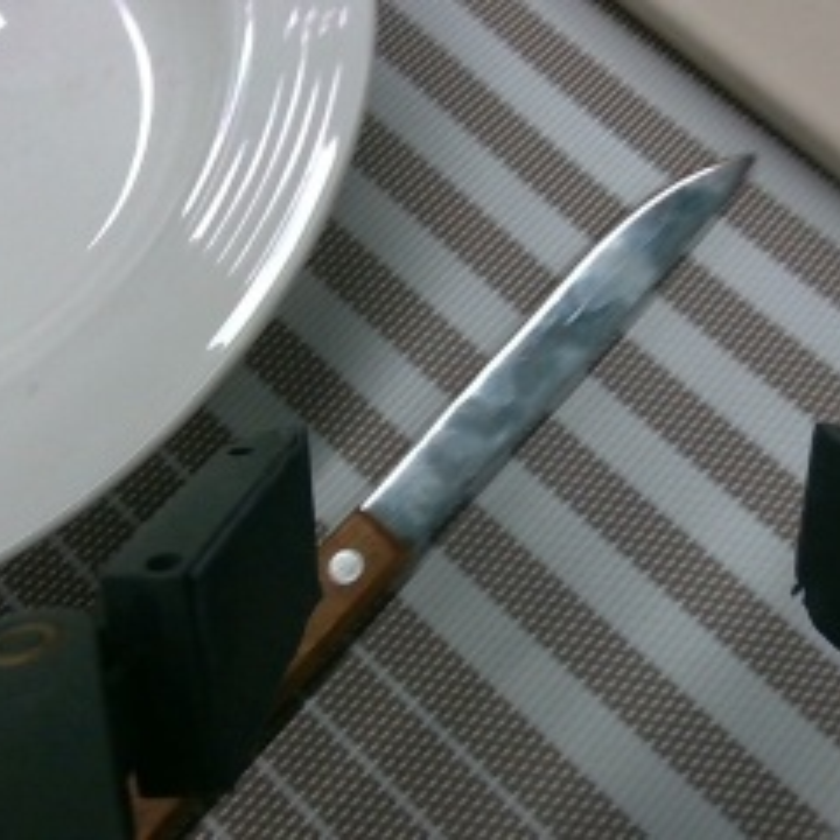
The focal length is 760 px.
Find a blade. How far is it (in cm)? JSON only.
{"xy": [540, 365], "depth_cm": 15.4}
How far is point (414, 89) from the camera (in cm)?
16.9
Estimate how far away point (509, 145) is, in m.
0.165
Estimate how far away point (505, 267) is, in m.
0.159
